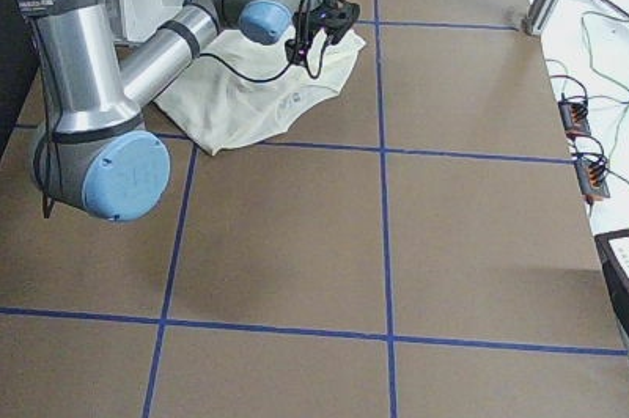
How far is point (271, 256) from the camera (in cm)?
109.0
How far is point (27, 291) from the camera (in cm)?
105.0
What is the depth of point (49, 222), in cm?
113.0
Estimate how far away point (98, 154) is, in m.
0.678
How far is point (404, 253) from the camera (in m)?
1.096
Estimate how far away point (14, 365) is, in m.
0.976
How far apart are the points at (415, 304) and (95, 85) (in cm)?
68.0
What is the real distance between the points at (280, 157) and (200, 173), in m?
0.171
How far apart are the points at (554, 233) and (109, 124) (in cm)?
87.4
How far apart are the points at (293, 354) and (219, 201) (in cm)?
33.2
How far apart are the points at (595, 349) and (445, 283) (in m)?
0.262
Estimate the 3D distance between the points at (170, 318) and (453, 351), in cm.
49.2
